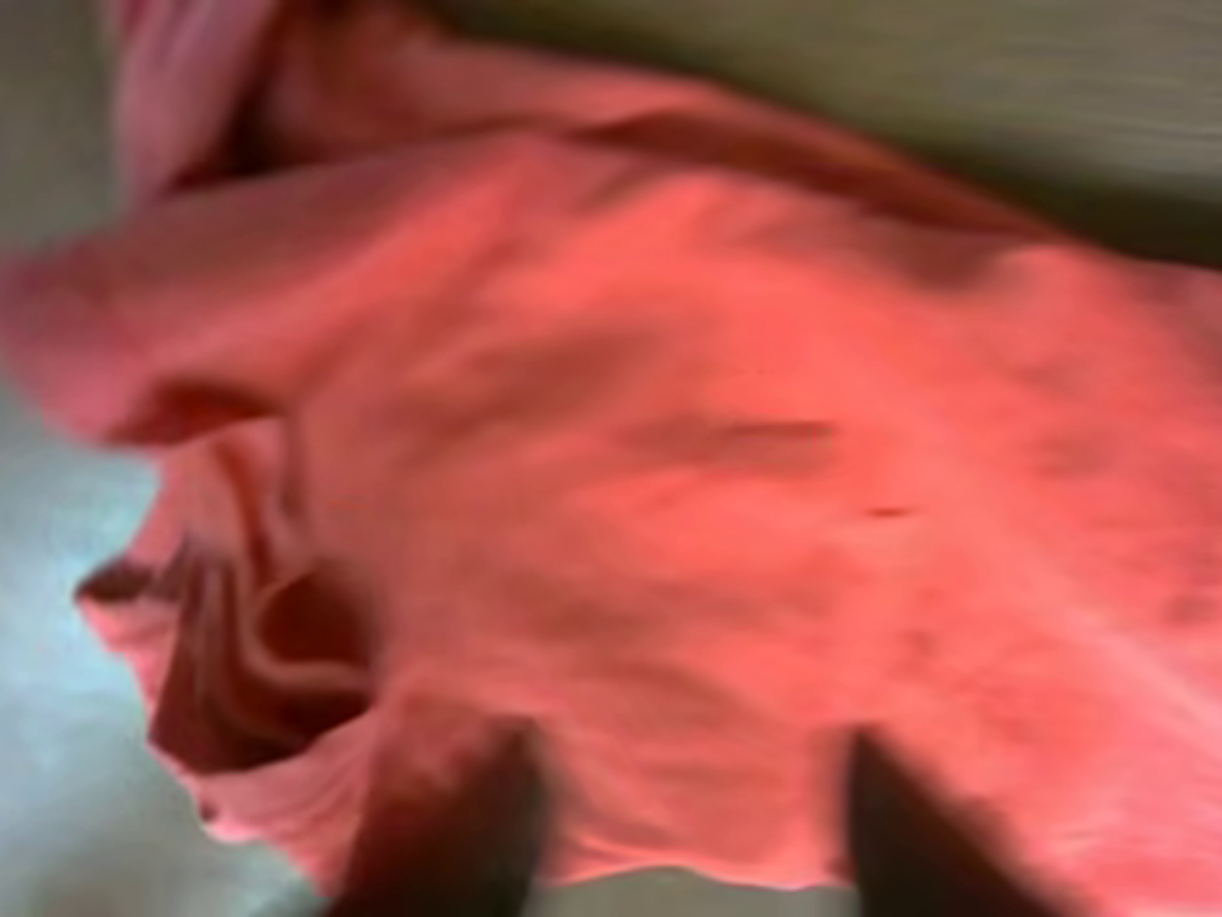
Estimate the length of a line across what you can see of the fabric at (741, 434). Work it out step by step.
Physical size: about 19.5 cm
Edges: (621, 869), (827, 128)
Apparent size = sqrt((827 - 621)^2 + (869 - 128)^2) = 769 px
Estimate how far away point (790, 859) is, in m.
0.22
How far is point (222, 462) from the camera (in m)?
0.20
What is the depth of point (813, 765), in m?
0.21
